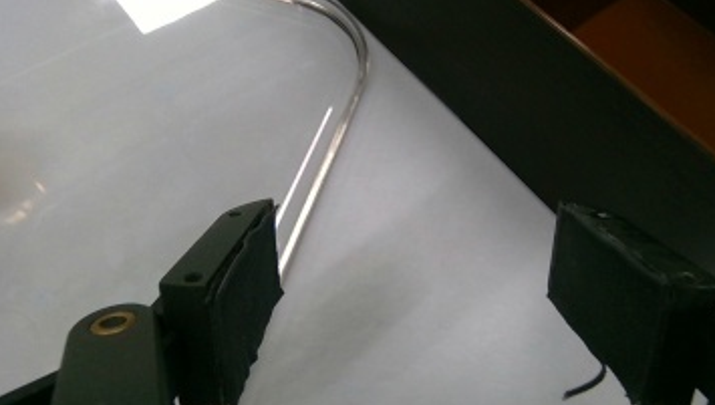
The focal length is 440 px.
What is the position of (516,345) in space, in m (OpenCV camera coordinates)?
(0.053, 0.048, 0.143)

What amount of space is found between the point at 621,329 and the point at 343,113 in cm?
13.2

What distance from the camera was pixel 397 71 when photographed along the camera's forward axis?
188 millimetres

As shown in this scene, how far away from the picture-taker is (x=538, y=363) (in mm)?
141

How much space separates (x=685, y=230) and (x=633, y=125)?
3.4 cm

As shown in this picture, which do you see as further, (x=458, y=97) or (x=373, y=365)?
(x=458, y=97)

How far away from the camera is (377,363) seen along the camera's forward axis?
141 mm

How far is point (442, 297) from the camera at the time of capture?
0.150 m

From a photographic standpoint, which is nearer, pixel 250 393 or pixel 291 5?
pixel 250 393

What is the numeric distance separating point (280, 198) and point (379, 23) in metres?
0.085

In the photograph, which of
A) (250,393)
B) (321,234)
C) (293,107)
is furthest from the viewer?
(293,107)

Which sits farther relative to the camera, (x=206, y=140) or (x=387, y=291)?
(x=206, y=140)

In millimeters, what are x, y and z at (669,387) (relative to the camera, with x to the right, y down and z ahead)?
(48, 29, 65)

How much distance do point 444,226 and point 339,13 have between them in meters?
0.111

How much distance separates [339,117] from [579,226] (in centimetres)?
11.4

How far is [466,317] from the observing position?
14.7 centimetres

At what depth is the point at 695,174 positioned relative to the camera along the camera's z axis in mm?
104

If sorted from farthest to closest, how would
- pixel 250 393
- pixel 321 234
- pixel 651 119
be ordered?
1. pixel 321 234
2. pixel 250 393
3. pixel 651 119

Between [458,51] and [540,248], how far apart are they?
7.7 centimetres

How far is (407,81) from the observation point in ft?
0.609

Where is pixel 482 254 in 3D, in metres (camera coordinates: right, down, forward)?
(0.045, 0.019, 0.156)

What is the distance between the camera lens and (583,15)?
0.651 ft

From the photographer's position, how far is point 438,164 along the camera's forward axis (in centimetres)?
17.0
